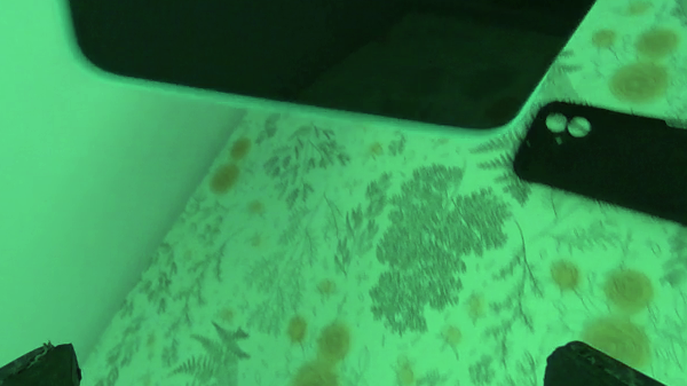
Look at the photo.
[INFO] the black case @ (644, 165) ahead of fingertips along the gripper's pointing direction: 0.269 meters
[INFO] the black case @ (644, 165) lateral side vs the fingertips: right
